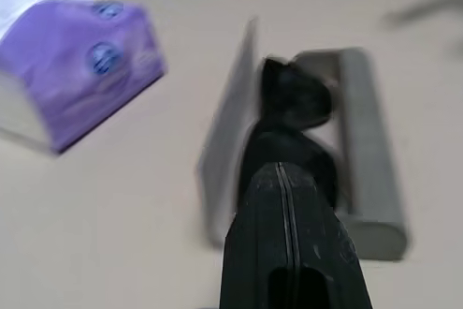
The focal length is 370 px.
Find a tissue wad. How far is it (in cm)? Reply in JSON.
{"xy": [73, 59], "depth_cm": 24.4}
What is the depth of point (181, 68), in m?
0.33
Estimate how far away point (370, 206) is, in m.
0.15
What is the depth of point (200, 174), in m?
0.14
